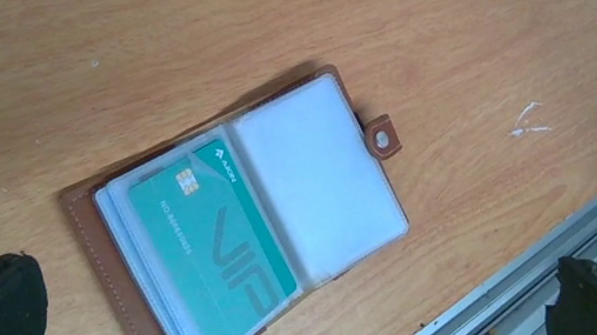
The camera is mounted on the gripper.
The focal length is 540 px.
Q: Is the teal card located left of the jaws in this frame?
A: Yes.
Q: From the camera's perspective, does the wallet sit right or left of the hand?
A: Left.
